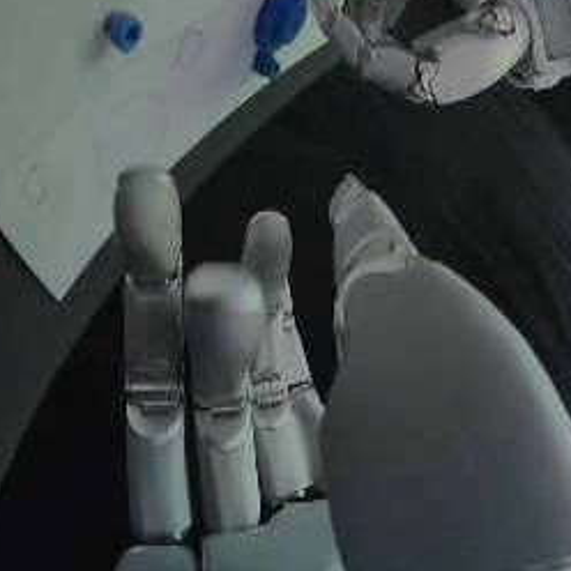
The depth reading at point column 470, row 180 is 1.141 metres.
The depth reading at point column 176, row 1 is 0.147 metres.
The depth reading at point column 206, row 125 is 0.272 metres.
